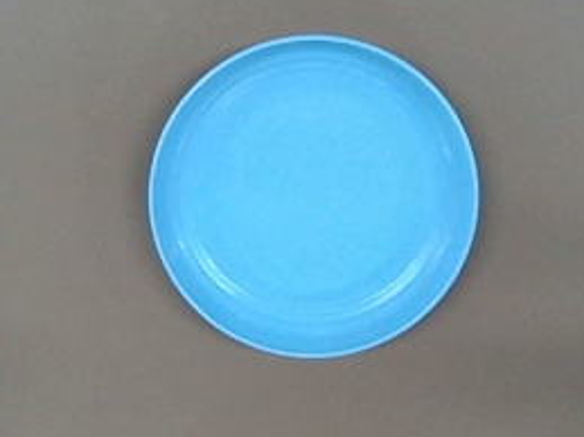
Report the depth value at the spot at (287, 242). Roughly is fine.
546 mm
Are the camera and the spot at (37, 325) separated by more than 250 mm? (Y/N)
Y
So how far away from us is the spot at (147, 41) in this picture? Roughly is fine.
525 mm
